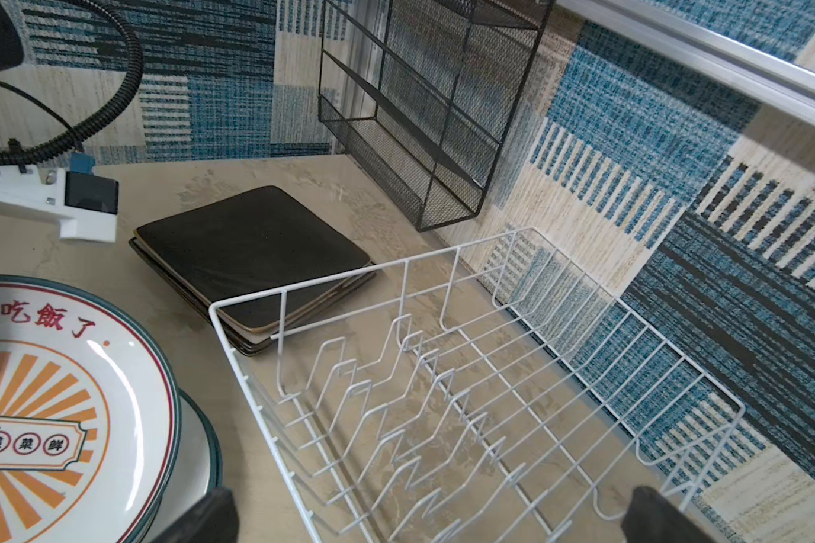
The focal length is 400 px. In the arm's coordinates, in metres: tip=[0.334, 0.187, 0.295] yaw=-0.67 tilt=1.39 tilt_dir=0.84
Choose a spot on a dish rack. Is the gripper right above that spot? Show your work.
Dish rack: pixel (467, 414)
Where the gripper would land: below the image
Error right in the image ≈ 0.132 m
Error up in the image ≈ 0.238 m
Image right, in the arm's axes = (cos(yaw), sin(yaw)) = (cos(-0.67), sin(-0.67)) = (0.784, -0.621)
Image up, in the arm's axes = (-sin(yaw), cos(yaw)) = (0.621, 0.784)
Move = error right × image right + error up × image up = 0.132 × (0.784, -0.621) + 0.238 × (0.621, 0.784) = (0.251, 0.105) m
Goal = tip + move = (0.334, 0.187) + (0.251, 0.105) = (0.585, 0.292) m
Distance to move = √(0.251² + 0.105²) = 0.272 m
Lined up (within 0.02 m)? 0.272 ≥ 0.02, so no
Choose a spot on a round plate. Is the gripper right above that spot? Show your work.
Round plate: pixel (21, 466)
Where the gripper would land: below the image
Error right in the image ≈ -0.202 m
Error up in the image ≈ 0.092 m
Image right, in the arm's axes = (cos(yaw), sin(yaw)) = (cos(-0.67), sin(-0.67)) = (0.784, -0.621)
Image up, in the arm's axes = (-sin(yaw), cos(yaw)) = (0.621, 0.784)
Move = error right × image right + error up × image up = -0.202 × (0.784, -0.621) + 0.092 × (0.621, 0.784) = (-0.101, 0.198) m
Goal = tip + move = (0.334, 0.187) + (-0.101, 0.198) = (0.233, 0.385) m
Distance to move = √((-0.101)² + 0.198²) = 0.222 m
Lined up (within 0.02 m)? 0.222 ≥ 0.02, so no
